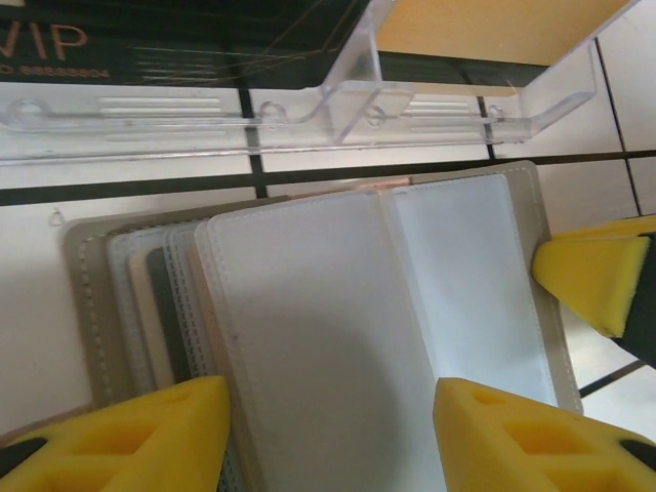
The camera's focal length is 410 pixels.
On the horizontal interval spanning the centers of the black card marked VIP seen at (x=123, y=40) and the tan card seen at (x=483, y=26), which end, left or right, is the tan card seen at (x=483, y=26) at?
right
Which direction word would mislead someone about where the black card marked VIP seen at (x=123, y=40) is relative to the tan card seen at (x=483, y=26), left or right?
right
